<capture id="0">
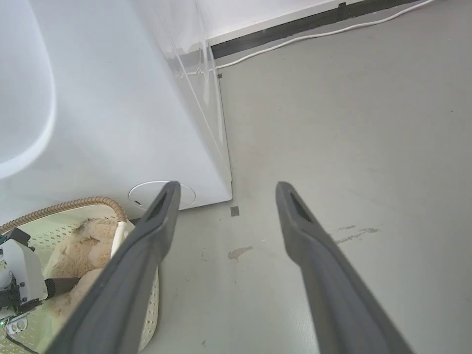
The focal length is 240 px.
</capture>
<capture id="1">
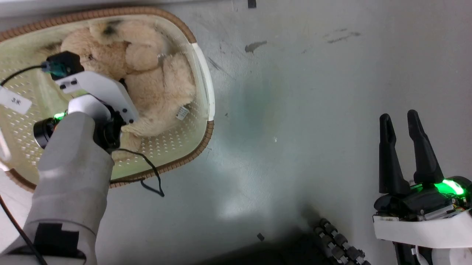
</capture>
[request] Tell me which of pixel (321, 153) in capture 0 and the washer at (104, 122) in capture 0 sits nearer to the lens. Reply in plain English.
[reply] Looks like the washer at (104, 122) in capture 0.
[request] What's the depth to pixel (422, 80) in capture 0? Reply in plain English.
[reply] I'd estimate 54.5 centimetres.
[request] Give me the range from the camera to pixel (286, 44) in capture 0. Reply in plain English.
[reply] Roughly 72.0 centimetres from the viewpoint.
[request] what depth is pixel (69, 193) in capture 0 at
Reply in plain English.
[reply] Roughly 36.7 centimetres from the viewpoint.
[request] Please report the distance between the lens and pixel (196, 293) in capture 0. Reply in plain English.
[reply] It's roughly 40.7 centimetres from the lens.
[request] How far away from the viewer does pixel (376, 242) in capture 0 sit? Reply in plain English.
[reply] Close to 39.8 centimetres.
